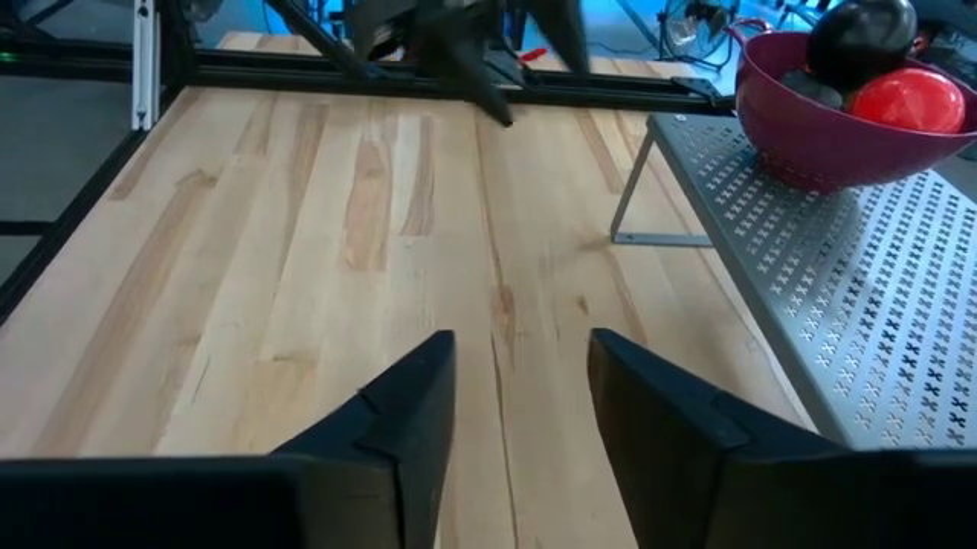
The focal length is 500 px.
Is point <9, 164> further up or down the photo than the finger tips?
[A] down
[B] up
[B] up
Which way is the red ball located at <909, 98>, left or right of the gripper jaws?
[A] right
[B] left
[A] right
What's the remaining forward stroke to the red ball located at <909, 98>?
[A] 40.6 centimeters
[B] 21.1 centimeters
[B] 21.1 centimeters
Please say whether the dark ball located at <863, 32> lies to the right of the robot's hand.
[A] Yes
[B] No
[A] Yes
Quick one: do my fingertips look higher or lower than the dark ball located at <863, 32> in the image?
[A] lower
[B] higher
[A] lower
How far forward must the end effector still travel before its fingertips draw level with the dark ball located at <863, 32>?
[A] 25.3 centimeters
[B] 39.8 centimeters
[A] 25.3 centimeters
